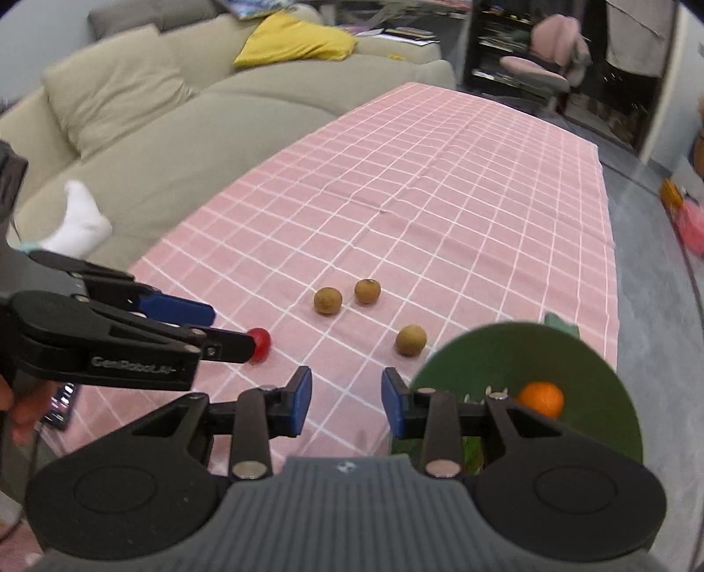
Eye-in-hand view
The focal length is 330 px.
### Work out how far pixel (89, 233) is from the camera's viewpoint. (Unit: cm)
about 39.0 centimeters

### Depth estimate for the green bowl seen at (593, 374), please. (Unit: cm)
about 20.2 centimeters

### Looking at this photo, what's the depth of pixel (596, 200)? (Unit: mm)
about 482 millimeters

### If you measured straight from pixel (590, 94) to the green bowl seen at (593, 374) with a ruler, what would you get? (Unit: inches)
about 155.0 inches

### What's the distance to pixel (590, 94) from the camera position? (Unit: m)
about 2.328 meters

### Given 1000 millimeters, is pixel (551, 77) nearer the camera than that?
no

